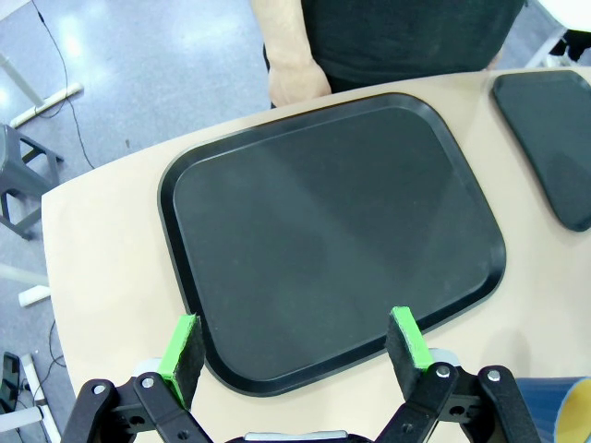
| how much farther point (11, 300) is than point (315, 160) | 76 centimeters |
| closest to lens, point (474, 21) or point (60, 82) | Point (474, 21) |
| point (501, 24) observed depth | 34 centimeters |
